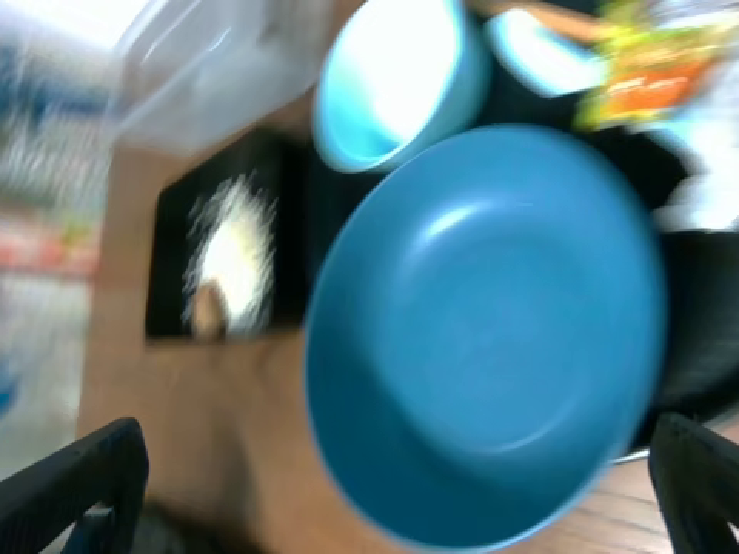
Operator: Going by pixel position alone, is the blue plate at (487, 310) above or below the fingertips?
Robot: above
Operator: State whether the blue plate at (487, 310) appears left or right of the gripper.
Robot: right
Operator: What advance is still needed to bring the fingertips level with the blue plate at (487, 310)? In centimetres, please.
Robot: 17.4
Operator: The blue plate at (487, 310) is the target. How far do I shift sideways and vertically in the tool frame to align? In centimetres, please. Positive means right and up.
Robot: 4.8, -6.3
